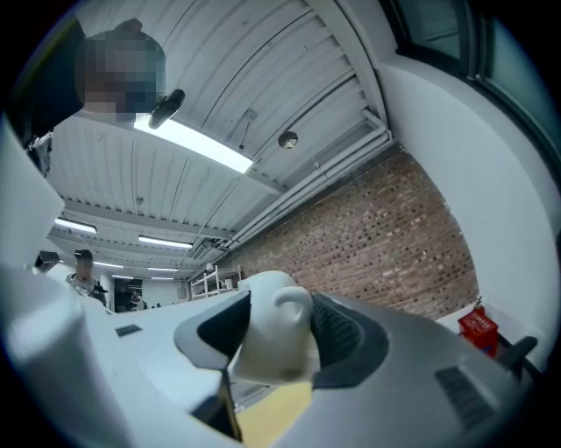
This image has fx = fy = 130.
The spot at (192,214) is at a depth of 2252 mm.
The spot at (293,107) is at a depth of 1108 mm.
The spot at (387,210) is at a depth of 1327 mm.
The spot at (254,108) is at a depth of 1045 mm.
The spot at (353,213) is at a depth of 1604 mm.
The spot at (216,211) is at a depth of 2358 mm.
